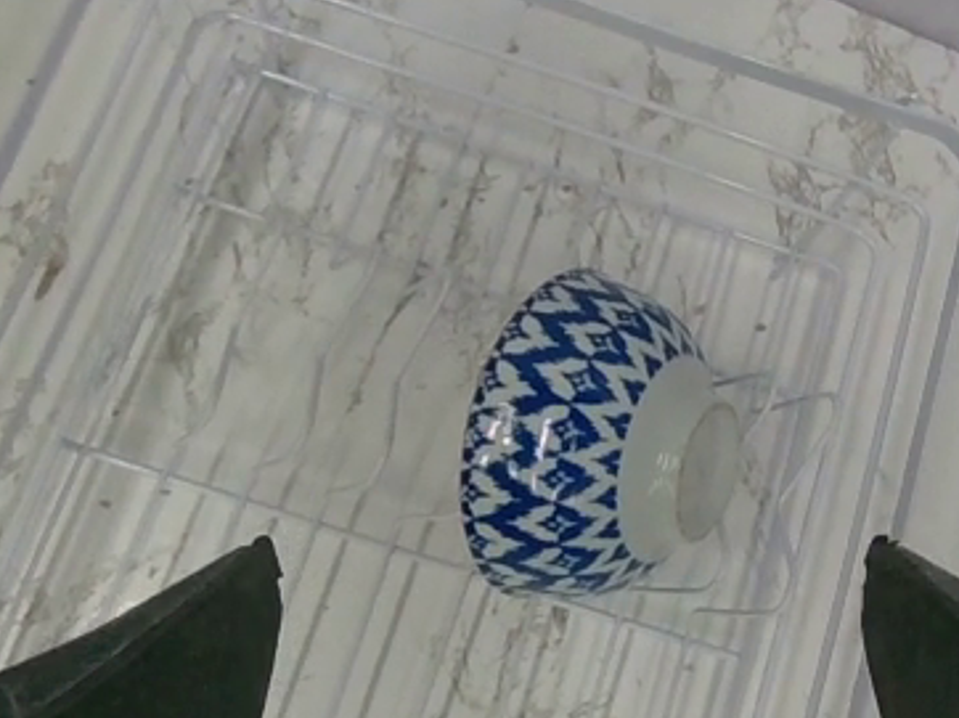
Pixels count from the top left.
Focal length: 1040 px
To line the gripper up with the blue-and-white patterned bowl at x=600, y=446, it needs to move 0.3 in right.
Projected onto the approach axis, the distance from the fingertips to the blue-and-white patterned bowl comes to 4.6 in.
